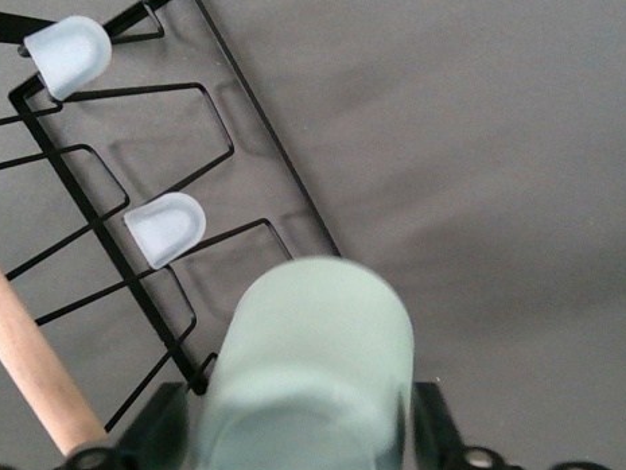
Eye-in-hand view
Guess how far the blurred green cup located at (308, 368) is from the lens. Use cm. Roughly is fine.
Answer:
14 cm
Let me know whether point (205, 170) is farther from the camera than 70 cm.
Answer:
nope
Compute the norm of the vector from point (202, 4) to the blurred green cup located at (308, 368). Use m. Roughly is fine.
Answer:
0.24 m
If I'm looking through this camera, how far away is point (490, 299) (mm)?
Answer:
324 mm
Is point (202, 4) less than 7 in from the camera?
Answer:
nope
